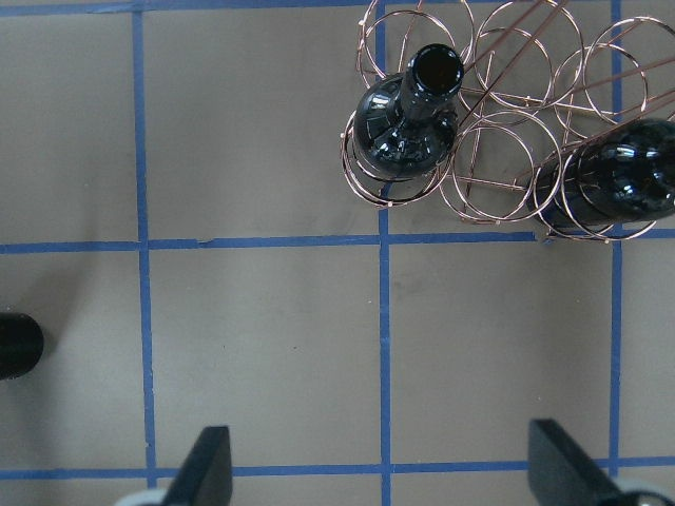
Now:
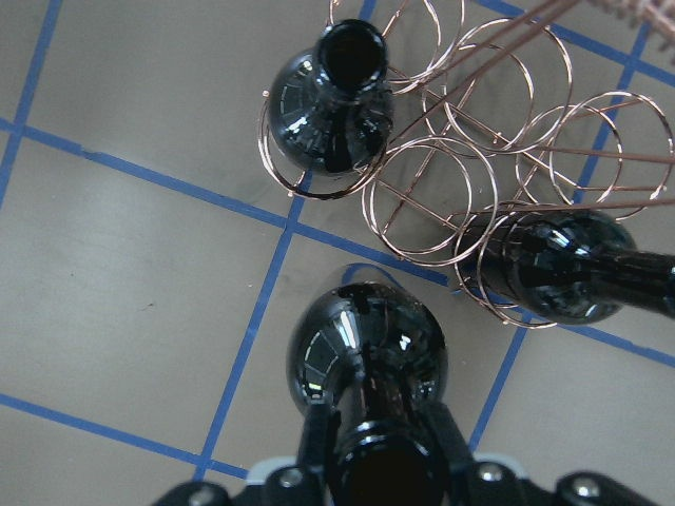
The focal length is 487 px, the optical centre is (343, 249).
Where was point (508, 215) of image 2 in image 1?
[572, 153]
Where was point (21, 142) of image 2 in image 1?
[149, 255]
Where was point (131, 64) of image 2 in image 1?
[213, 161]
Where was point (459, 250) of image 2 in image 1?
[538, 201]
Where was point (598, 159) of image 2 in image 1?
[622, 82]
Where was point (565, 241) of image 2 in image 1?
[632, 152]
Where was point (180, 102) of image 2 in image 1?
[261, 175]
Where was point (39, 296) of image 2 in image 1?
[204, 374]
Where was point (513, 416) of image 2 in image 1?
[641, 333]
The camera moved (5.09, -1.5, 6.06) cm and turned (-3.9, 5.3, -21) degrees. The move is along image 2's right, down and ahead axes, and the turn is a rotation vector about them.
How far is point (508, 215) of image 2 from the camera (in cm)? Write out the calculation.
Same point in image 1: (572, 153)
Lens distortion: small
Corrected for the turn = (572, 153) rotated by (3.9, -5.3, 21) degrees = (546, 202)
Shift in x = 546 - 508 = 38 px
Pixels from centre = 546 - 343 = 203 px
Depth = (focal length · move right - pixels from centre · move ahead) / shift = (487 · 5.09 - 203 · 6.06) / 38 = (2478.83 - 1230.18) / 38 = 1248.65 / 38 = 32.9 cm
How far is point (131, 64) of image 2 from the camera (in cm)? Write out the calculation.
Same point in image 1: (213, 161)
Lens distortion: small
Corrected for the turn = (213, 161) rotated by (3.9, -5.3, 21) degrees = (210, 73)
Shift in x = 210 - 131 = 79 px
Pixels from centre = 210 - 343 = -133 px
Depth = (focal length · move right - pixels from centre · move ahead) / shift = (487 · 5.09 - (-133) · 6.06) / 79 = (2478.83 - (-805.98)) / 79 = 3284.81 / 79 = 41.6 cm
